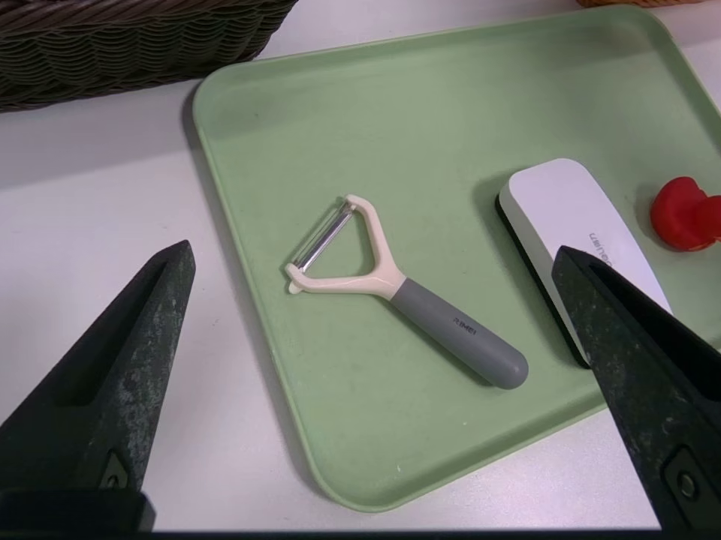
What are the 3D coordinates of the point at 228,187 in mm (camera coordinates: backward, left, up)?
(-280, 77, 49)

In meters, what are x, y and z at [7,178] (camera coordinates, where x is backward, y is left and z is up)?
(-0.254, 0.194, 0.050)

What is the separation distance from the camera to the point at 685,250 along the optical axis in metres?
0.336

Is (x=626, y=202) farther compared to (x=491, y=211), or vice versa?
(x=626, y=202)

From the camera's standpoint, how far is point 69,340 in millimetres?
236

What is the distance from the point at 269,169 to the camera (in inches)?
11.42

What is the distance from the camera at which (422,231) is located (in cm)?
30.1

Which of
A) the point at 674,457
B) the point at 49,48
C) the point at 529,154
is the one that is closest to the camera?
the point at 674,457

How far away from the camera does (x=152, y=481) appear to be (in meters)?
0.225

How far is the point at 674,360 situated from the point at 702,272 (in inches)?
12.37

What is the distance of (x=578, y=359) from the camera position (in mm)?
298

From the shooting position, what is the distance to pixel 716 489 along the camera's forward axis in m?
0.072

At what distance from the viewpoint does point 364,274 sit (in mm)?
282

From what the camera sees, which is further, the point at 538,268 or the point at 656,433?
the point at 538,268

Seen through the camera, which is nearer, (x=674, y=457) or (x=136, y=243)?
(x=674, y=457)

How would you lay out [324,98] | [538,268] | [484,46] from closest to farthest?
[538,268] → [324,98] → [484,46]

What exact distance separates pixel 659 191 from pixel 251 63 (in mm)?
288

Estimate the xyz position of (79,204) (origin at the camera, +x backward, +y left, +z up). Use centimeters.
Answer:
(-25.9, 15.6, 3.6)

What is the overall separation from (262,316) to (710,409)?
0.681ft

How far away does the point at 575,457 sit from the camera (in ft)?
0.920

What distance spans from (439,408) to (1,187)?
0.268 m

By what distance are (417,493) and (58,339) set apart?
19.7cm
